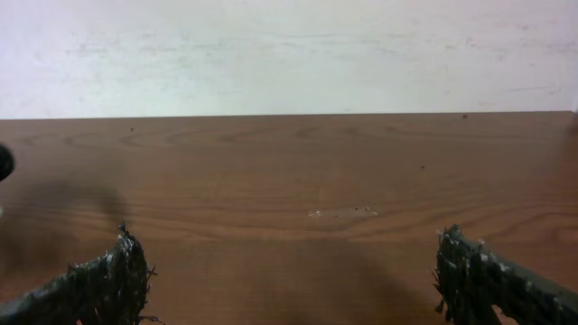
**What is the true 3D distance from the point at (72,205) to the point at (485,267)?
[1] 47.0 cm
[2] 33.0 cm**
1

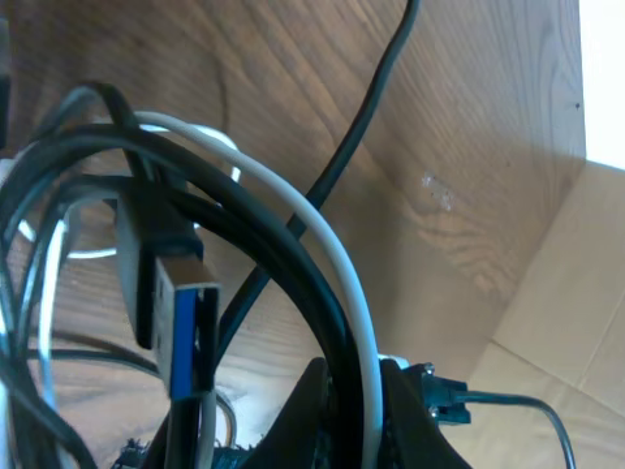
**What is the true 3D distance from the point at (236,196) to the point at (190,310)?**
2.4 cm

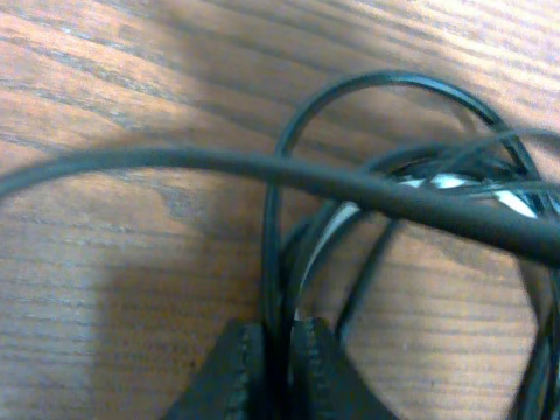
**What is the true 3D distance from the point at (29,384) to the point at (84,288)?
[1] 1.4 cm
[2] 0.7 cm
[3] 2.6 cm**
3

